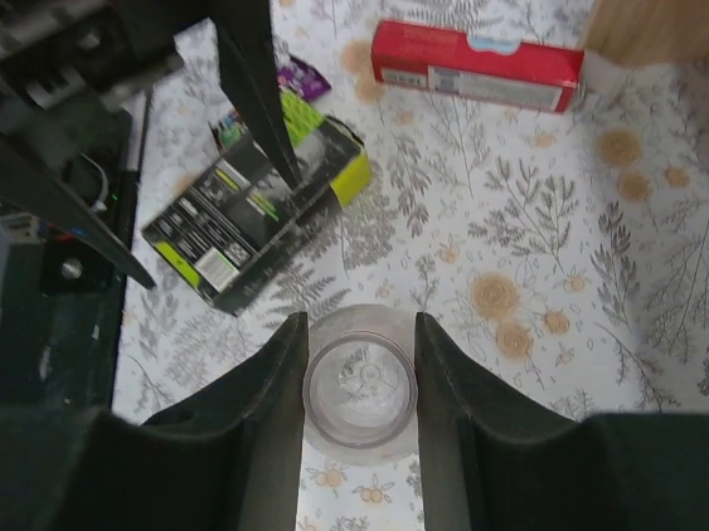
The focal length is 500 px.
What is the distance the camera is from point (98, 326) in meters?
0.466

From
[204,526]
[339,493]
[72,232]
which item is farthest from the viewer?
[339,493]

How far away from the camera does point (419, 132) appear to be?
0.473m

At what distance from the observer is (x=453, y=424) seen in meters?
0.079

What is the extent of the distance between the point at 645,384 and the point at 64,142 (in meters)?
0.421

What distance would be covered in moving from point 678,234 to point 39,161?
455mm

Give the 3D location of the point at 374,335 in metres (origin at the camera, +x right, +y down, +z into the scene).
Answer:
(0.006, 0.020, 0.140)

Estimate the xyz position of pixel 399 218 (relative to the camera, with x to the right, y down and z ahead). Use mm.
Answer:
(42, -43, 451)

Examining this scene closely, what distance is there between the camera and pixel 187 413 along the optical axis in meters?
0.076

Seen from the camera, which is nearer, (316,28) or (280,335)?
(280,335)

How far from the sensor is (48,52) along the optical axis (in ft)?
0.627

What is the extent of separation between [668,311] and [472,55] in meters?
0.274

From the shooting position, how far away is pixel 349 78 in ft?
1.650

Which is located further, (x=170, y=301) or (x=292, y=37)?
(x=292, y=37)

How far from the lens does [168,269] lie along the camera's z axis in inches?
18.46

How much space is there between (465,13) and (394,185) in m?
0.209

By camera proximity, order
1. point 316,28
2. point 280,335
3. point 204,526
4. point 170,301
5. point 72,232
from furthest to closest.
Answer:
point 316,28
point 170,301
point 72,232
point 280,335
point 204,526

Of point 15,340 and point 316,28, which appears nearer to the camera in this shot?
point 15,340

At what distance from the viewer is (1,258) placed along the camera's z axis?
1.643 ft

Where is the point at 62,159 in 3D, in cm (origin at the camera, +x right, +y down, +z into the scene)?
(-13.5, -4.9, 23.1)

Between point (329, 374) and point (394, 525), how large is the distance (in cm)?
30.0

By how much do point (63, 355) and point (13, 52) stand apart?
1.166ft

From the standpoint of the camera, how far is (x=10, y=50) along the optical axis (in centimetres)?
17.8
